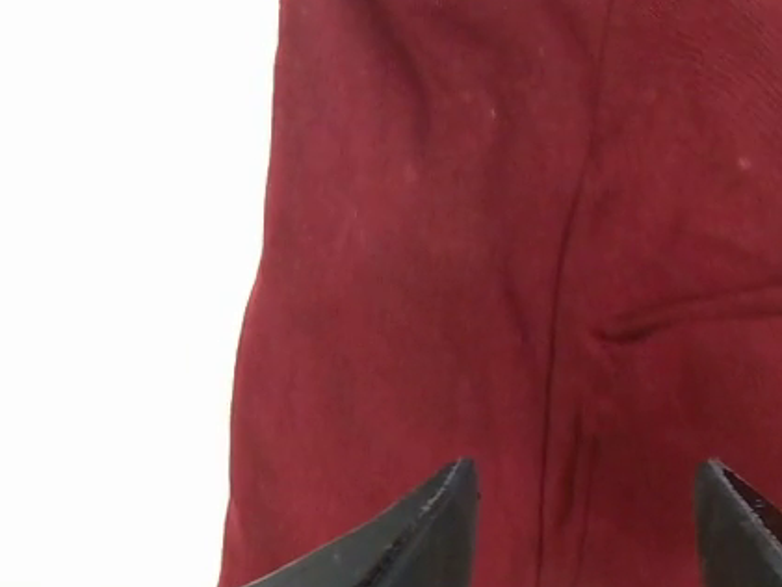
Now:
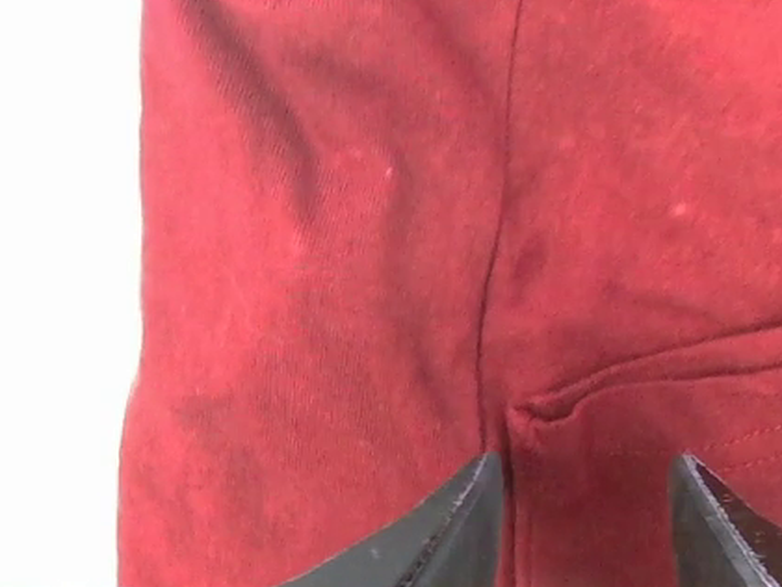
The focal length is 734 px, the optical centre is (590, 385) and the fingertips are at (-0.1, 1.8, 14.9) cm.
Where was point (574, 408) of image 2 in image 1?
[641, 336]
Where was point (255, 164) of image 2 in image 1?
[379, 101]
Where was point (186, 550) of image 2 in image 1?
[288, 441]
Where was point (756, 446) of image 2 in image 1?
out of view
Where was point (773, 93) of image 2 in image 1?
out of view
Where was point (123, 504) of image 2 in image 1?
[236, 396]
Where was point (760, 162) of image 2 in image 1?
out of view
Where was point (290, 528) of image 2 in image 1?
[376, 429]
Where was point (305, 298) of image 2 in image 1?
[414, 220]
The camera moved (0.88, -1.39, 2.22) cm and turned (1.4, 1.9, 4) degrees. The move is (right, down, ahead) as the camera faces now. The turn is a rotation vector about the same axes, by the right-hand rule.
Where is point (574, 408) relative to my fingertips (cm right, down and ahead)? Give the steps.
In image 1: (641, 336)
Lens distortion: small
With the camera's turn undone = (641, 336) rotated by (-1.4, -1.9, -4) degrees = (614, 351)
Parallax in y = 351 − 408 = -57 px
Pixels from centre = 351 − 385 = -34 px
Depth = (focal length × move down − pixels from centre × move ahead) ÷ parallax = (734 × (-1.39) − (-34) × 2.22) ÷ (-57) = (-1020.26 − (-75.48)) ÷ (-57) = -944.78 ÷ (-57) = 16.6 cm
Right of the camera = (x − centre x) × depth ÷ focal length = (574 − 590) × 16.6 ÷ 734 = -0.4 cm
Down from the camera = (y − centre y) × depth ÷ focal length = (408 − 385) × 16.6 ÷ 734 = 0.5 cm
Offset = (right, down, depth) − fingertips = (-0.4, 0.5, 16.6) − (-0.1, 1.8, 14.9) = (-0.3, -1.3, 1.7) cm
If I closed now, would that point be between the fingertips? no
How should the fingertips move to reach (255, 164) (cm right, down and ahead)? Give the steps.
In image 1: (379, 101)
Lens distortion: small
With the camera's turn undone = (379, 101) rotated by (-1.4, -1.9, -4) degrees = (336, 135)
Parallax in x = 336 − 255 = 81 px
Pixels from centre = 336 − 590 = -254 px
Depth = (focal length × move right − pixels from centre × move ahead) ÷ parallax = (734 × 0.88 − (-254) × 2.22) ÷ 81 = (645.92 − (-563.88)) ÷ 81 = 1209.8 ÷ 81 = 14.9 cm
Right of the camera = (x − centre x) × depth ÷ focal length = (255 − 590) × 14.9 ÷ 734 = -6.8 cm
Down from the camera = (y − centre y) × depth ÷ focal length = (164 − 385) × 14.9 ÷ 734 = -4.5 cm
Offset = (right, down, depth) − fingertips = (-6.8, -4.5, 14.9) − (-0.1, 1.8, 14.9) = (-6.7, -6.3, 0.0) cm
If I closed now, would that point be between the fingertips? no
